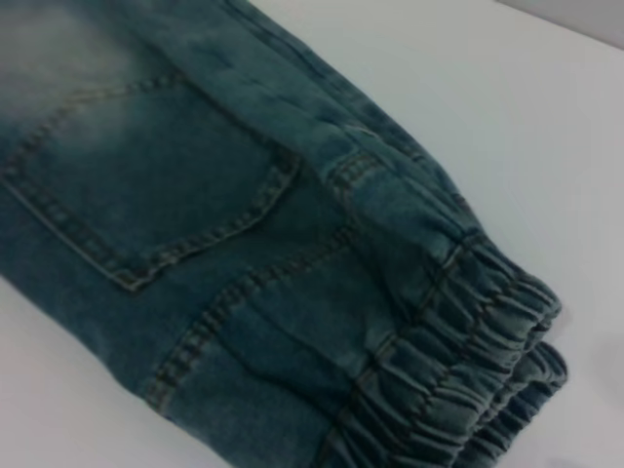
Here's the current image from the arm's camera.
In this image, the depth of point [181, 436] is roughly 26.4 cm.
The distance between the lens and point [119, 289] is 27.6 cm.
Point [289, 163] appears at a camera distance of 30.3 cm.
